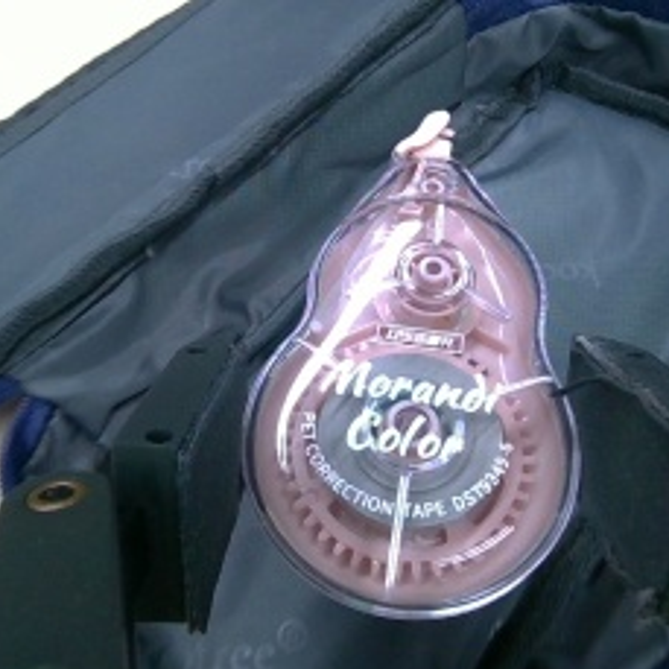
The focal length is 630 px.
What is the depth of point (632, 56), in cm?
19.1
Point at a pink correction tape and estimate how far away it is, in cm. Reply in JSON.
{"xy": [410, 471], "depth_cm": 8.5}
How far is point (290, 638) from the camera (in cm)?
14.1
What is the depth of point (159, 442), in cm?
7.2
